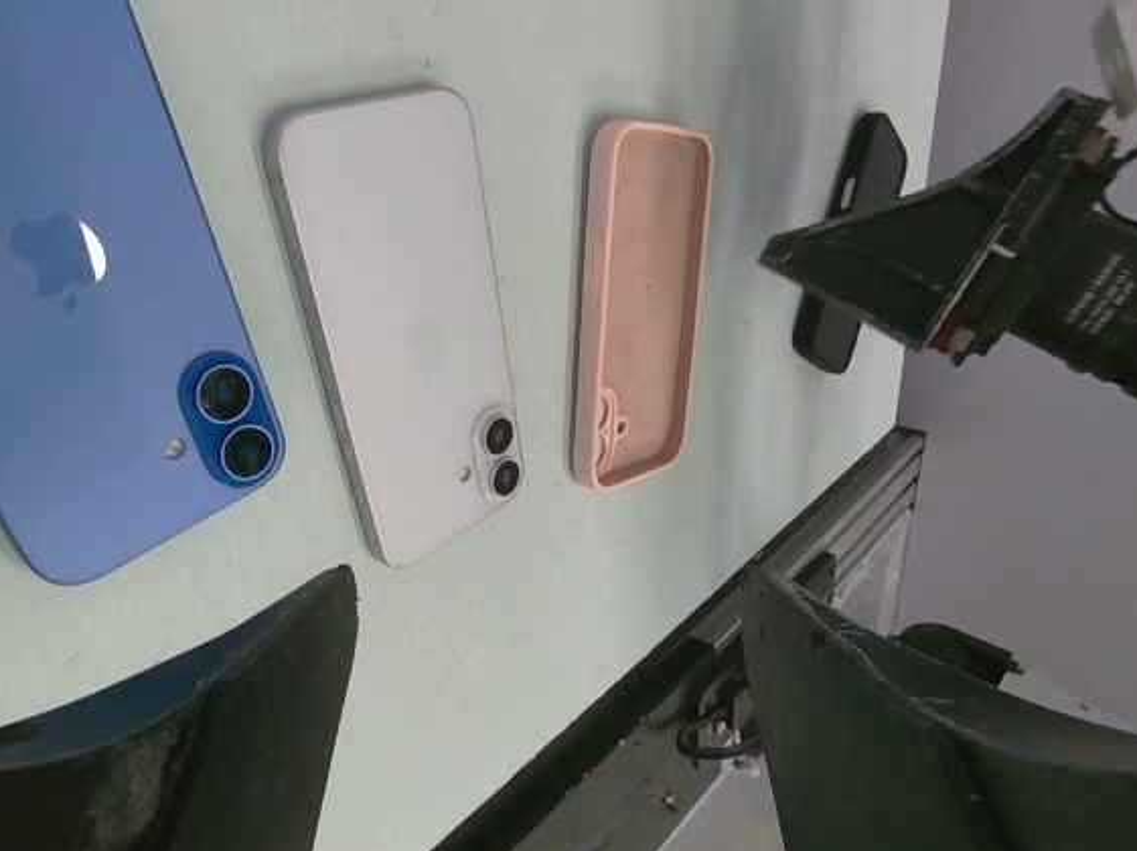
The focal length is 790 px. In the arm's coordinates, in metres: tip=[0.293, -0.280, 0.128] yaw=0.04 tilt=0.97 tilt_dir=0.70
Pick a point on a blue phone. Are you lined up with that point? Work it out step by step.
Blue phone: pixel (78, 359)
Where the gripper would land if lowered straight down: (249, 467)
Offset right in the image ~ -0.037 m
Offset up in the image ~ 0.035 m
Image right, in the arm's axes = (cos(yaw), sin(yaw)) = (cos(0.04), sin(0.04)) = (0.999, 0.040)
Image up, in the arm's axes = (-sin(yaw), cos(yaw)) = (-0.040, 0.999)
Move = offset right * image right + offset up * image up = -0.037 * (0.999, 0.040) + 0.035 * (-0.040, 0.999) = (-0.038, 0.033) m
New position = tip + move = (0.293, -0.280) + (-0.038, 0.033) = (0.255, -0.247) m
Length of the move = sqrt((-0.038)**2 + 0.033**2) = 0.050 m
Lined up (within 0.02 m)? 0.050 >= 0.02, so no
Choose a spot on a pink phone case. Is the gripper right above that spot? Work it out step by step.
Pink phone case: pixel (651, 171)
Where the gripper would land if lowered straight down: (249, 467)
Offset right in the image ~ 0.190 m
Offset up in the image ~ 0.079 m
Image right, in the arm's axes = (cos(yaw), sin(yaw)) = (cos(0.04), sin(0.04)) = (0.999, 0.040)
Image up, in the arm's axes = (-sin(yaw), cos(yaw)) = (-0.040, 0.999)
Move = offset right * image right + offset up * image up = 0.190 * (0.999, 0.040) + 0.079 * (-0.040, 0.999) = (0.187, 0.087) m
New position = tip + move = (0.293, -0.280) + (0.187, 0.087) = (0.480, -0.193) m
Length of the move = sqrt(0.187**2 + 0.087**2) = 0.206 m
Lined up (within 0.02 m)? 0.206 >= 0.02, so no
